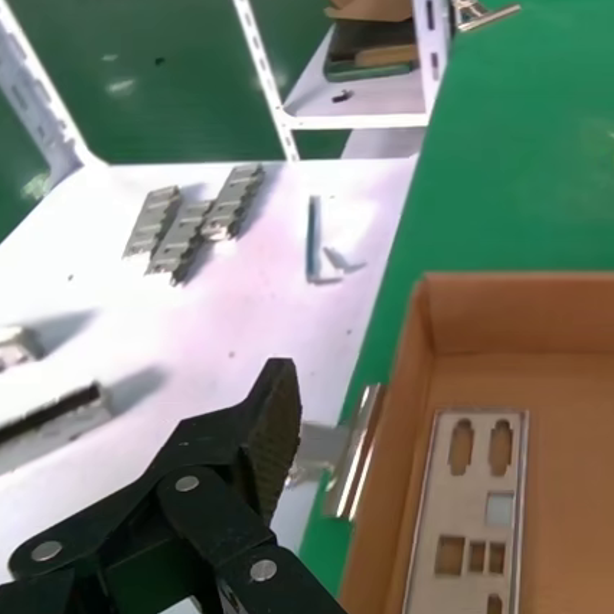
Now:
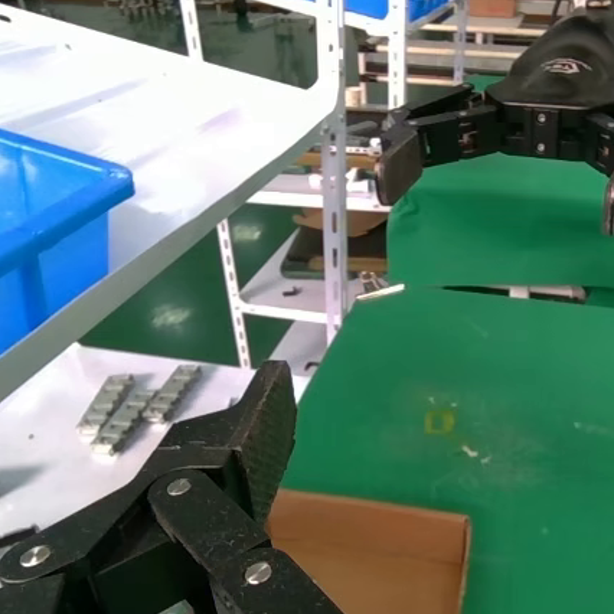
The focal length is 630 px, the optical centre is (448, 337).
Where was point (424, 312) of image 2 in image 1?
[560, 31]
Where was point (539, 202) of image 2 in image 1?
out of view
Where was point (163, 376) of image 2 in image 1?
[217, 184]
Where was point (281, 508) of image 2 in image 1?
[453, 298]
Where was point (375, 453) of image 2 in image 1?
[556, 216]
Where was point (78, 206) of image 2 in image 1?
out of view
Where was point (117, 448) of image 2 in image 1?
[179, 277]
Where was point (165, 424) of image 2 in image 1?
[233, 239]
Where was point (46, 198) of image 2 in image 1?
out of view
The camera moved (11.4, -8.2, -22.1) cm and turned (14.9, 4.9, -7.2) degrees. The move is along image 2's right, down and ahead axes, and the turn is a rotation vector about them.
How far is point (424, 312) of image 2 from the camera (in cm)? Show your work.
In image 1: (560, 31)
Lens distortion: small
Corrected for the turn = (560, 31) rotated by (-14.9, -4.9, 7.2) degrees = (522, 228)
Disparity in x = 522 - 424 = 98 px
Pixels from centre = 522 - 448 = 74 px
Depth = (focal length · move right - pixels from centre · move ahead) / disparity = (630 · 11.4 - 74 · (-22.1)) / 98 = (7182 - (-1635.4)) / 98 = 8817.4 / 98 = 90.0 cm
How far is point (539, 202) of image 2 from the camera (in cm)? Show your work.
In image 1: out of view, so can't triangulate
Estimated depth ≈ 136.9 cm
